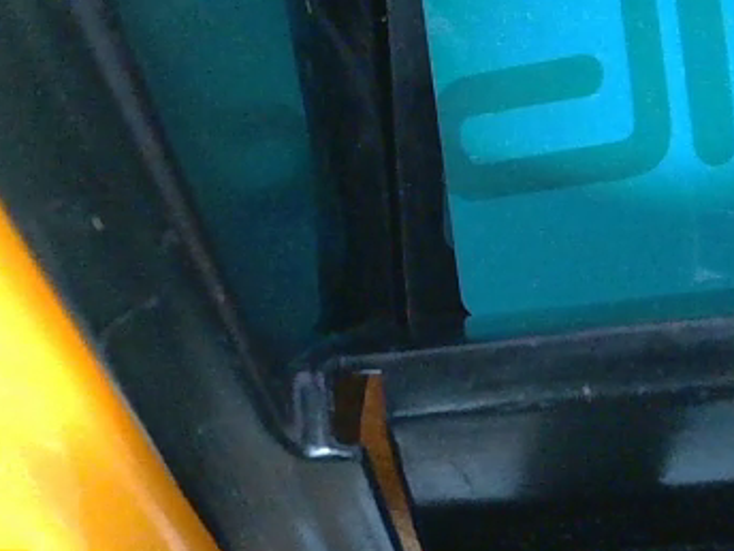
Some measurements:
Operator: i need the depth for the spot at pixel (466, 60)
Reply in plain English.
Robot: From the lens, the spot at pixel (466, 60) is about 0.094 m away.
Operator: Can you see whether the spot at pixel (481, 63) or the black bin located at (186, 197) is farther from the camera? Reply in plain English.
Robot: Between the spot at pixel (481, 63) and the black bin located at (186, 197), the object deeper in the scene is the spot at pixel (481, 63).
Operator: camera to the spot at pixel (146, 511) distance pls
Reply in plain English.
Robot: The spot at pixel (146, 511) lies at roughly 0.064 m from the camera.
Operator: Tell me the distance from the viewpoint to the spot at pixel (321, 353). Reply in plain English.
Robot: From where the picture was taken, the spot at pixel (321, 353) is about 0.060 m away.
